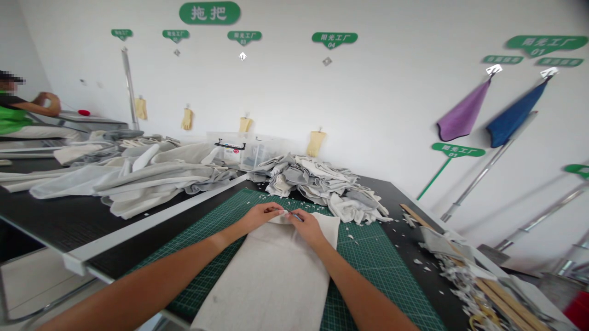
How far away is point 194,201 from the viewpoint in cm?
53.7

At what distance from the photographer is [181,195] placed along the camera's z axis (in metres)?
0.571

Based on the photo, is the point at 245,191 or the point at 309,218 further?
the point at 245,191

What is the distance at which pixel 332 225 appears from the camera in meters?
0.499

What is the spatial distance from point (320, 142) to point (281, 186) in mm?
812

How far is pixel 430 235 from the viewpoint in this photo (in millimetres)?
504

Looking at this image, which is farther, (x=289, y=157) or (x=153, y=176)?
(x=289, y=157)

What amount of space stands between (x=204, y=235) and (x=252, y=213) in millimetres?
147

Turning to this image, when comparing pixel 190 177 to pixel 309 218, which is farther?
pixel 190 177

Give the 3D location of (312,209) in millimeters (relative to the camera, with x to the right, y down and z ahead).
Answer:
(88, 252, 600)

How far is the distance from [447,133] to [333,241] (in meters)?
1.349

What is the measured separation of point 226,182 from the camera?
695 mm

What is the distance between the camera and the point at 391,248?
0.455m

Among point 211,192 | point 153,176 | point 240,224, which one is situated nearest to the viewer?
point 240,224

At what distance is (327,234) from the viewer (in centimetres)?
44.6

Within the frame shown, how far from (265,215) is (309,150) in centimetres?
103.3

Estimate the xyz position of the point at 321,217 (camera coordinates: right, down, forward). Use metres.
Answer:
(0.115, 0.266, 0.533)

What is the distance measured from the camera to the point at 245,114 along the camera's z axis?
4.697 feet

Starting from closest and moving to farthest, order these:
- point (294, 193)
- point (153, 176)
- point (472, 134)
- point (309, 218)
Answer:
point (309, 218), point (153, 176), point (294, 193), point (472, 134)

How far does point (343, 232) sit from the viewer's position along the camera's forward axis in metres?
0.481

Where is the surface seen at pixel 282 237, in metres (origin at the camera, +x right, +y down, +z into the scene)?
(-0.027, 0.284, 0.415)

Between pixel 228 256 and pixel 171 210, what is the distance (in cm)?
30.0

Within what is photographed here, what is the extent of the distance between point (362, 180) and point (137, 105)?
10.223ft
